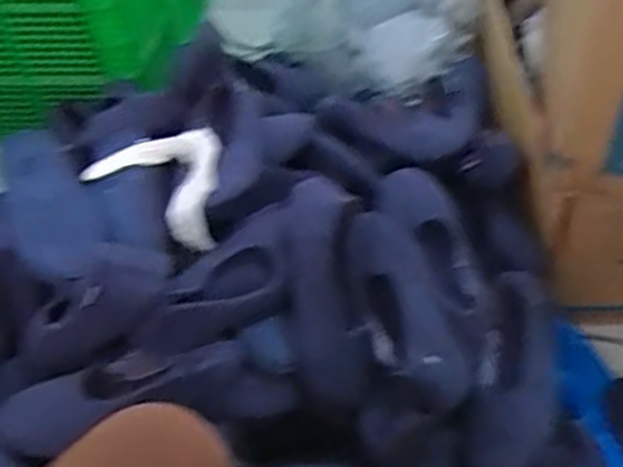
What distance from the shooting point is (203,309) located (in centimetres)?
80.8

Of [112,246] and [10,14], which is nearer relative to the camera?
[112,246]

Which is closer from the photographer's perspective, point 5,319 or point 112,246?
point 112,246

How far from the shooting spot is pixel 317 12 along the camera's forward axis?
1.471 meters

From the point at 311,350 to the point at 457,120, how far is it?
52.8 cm

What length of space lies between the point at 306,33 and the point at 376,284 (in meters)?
0.815

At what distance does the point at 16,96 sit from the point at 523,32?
38.19 inches

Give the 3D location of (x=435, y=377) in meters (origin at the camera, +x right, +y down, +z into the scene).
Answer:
(0.132, 0.154, 0.763)

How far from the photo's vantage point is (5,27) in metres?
1.361

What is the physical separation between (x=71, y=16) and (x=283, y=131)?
1.805ft

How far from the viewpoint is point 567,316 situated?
1049mm

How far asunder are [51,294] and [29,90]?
2.354ft

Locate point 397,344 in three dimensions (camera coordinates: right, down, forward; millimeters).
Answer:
(97, 125, 809)

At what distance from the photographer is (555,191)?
853mm

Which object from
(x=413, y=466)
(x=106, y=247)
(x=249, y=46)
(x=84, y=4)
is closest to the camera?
(x=106, y=247)

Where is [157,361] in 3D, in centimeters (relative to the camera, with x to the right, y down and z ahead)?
(-17.3, 14.4, 81.8)

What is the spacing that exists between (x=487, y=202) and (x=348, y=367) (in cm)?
34.1

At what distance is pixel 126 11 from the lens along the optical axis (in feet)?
4.169

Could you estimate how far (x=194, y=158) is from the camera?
869 millimetres

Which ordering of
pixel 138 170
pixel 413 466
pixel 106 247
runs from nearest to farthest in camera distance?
pixel 106 247
pixel 413 466
pixel 138 170

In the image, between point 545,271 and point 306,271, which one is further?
point 545,271

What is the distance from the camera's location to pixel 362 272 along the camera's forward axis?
828mm

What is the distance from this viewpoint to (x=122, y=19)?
50.17 inches
